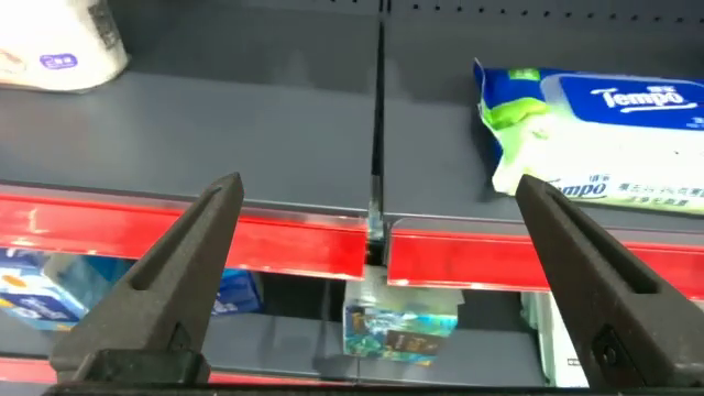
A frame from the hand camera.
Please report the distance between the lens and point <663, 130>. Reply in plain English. Point <663, 130> sits about 22.5 centimetres away.
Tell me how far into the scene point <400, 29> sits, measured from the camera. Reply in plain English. I'd estimate 41.8 centimetres.
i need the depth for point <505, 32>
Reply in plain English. 42.1 centimetres from the camera.
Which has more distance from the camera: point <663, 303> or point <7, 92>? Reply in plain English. Point <7, 92>.
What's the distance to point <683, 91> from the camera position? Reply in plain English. Approximately 25.1 centimetres.
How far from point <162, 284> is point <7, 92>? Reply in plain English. Somewhere around 36.3 centimetres.
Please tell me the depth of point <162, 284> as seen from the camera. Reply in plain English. Close to 7.7 centimetres.
